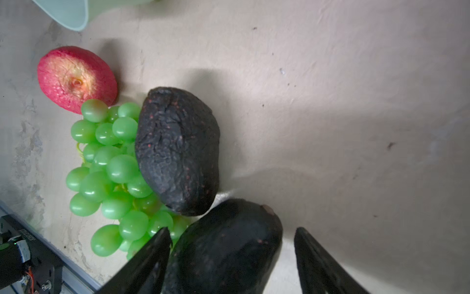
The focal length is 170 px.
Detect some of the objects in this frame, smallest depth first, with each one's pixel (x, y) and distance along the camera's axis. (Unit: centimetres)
1. green grape bunch: [109, 179], 11.3 cm
2. red apple: [70, 76], 13.8 cm

